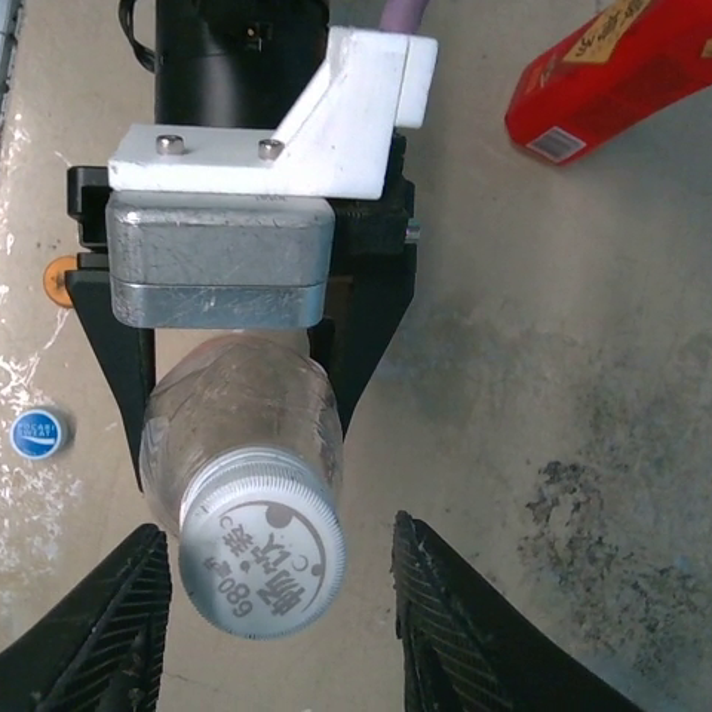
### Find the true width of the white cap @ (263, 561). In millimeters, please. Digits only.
28

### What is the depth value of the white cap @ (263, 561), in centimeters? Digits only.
9.8

